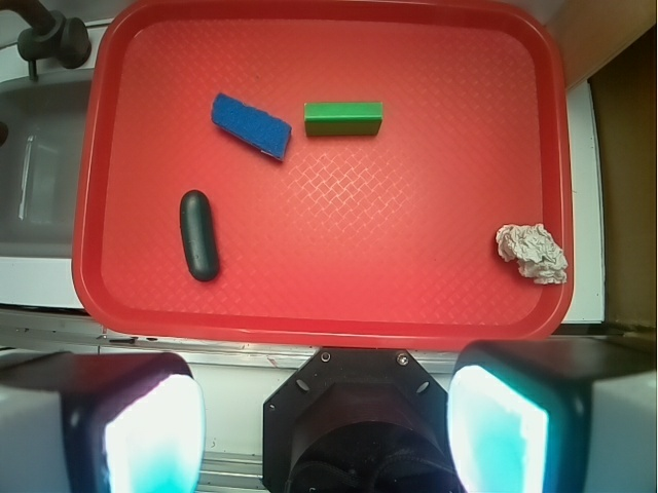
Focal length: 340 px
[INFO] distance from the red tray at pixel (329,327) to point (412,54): 0.252m
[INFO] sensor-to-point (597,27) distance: 0.229m
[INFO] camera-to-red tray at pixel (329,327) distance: 0.276m
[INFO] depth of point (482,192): 0.288m
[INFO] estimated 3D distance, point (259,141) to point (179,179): 0.080m
